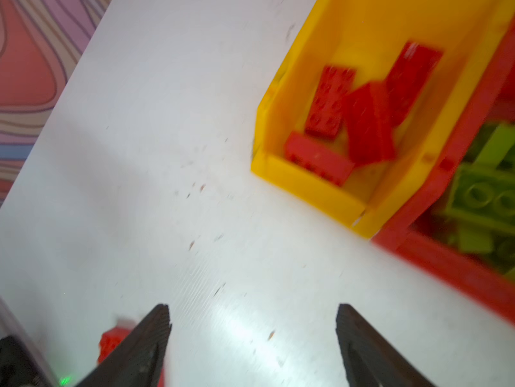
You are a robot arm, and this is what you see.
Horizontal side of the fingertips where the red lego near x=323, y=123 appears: right
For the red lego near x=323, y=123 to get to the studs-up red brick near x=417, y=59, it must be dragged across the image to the right.
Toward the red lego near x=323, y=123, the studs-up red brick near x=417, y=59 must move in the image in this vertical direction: down.
